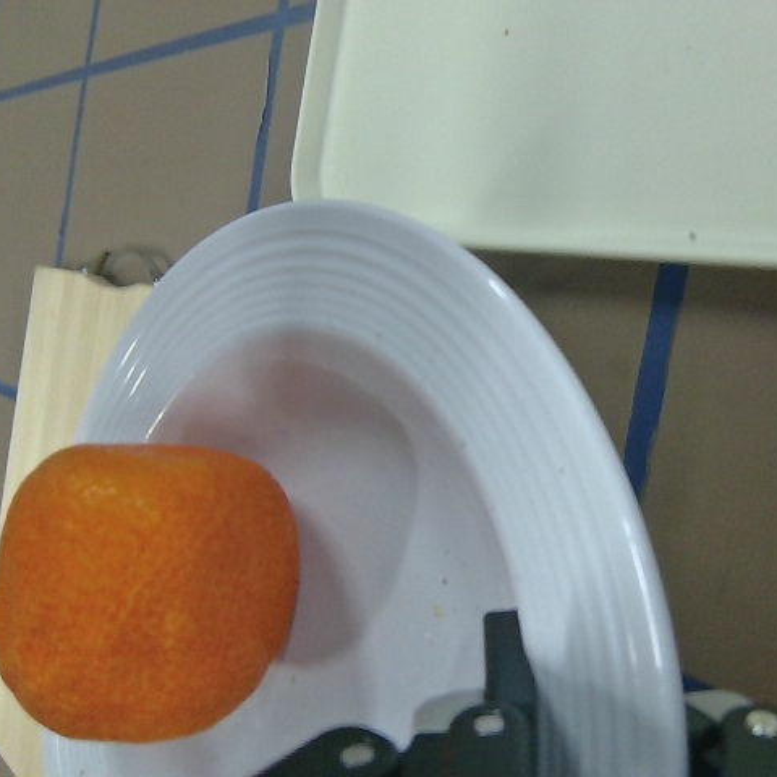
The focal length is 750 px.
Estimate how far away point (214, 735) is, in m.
0.20
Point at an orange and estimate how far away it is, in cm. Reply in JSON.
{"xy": [146, 581], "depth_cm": 16.3}
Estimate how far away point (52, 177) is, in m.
0.56
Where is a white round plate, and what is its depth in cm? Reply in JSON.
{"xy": [326, 340], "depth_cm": 16.4}
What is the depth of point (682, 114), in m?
0.23
